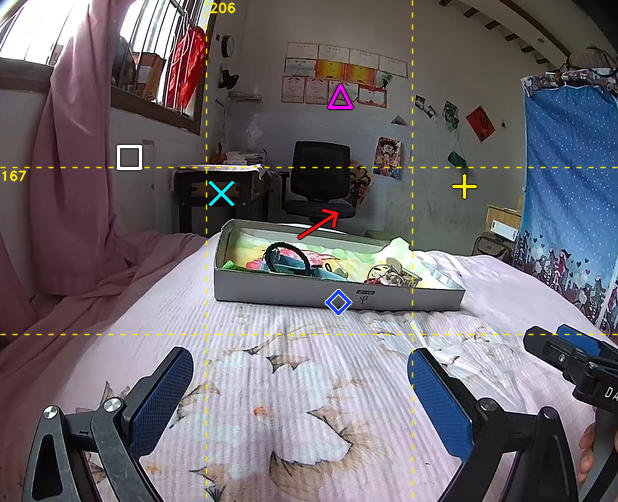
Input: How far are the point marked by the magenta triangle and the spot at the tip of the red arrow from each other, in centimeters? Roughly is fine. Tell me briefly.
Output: It comes to 120 cm.
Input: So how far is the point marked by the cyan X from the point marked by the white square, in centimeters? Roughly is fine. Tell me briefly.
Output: ~48 cm
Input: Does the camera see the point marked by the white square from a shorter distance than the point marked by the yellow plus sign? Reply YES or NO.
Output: YES.
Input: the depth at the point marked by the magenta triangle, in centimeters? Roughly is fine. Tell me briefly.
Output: The depth is 204 cm.
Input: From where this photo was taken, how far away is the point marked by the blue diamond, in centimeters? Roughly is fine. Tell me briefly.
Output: Around 28 cm.
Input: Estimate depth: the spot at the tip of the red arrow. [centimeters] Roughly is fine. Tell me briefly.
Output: The depth is 173 cm.
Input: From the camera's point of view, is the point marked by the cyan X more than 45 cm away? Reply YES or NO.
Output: YES.
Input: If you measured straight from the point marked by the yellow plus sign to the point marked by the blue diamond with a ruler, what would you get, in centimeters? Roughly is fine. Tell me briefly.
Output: Looks like 268 cm.
